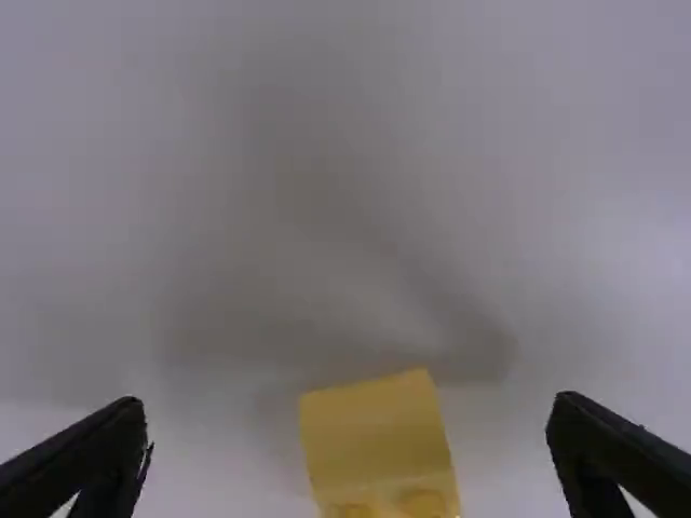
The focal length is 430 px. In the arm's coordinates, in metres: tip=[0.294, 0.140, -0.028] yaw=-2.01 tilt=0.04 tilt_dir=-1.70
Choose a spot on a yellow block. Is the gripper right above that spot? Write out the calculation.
Yellow block: pixel (375, 445)
Where the gripper would land: (349, 403)
Error right in the image ~ 0.006 m
Error up in the image ~ -0.006 m
Image right, in the arm's axes = (cos(yaw), sin(yaw)) = (cos(-2.01), sin(-2.01)) = (-0.425, -0.905)
Image up, in the arm's axes = (-sin(yaw), cos(yaw)) = (0.905, -0.425)
Move = error right * image right + error up * image up = 0.006 * (-0.425, -0.905) + (-0.006) * (0.905, -0.425) = (-0.008, -0.003) m
Goal = tip + move = (0.294, 0.140) + (-0.008, -0.003) = (0.286, 0.137) m
Distance to move = sqrt((-0.008)**2 + (-0.003)**2) = 0.009 m
Lined up (within 0.02 m)? 0.009 < 0.02, so yes
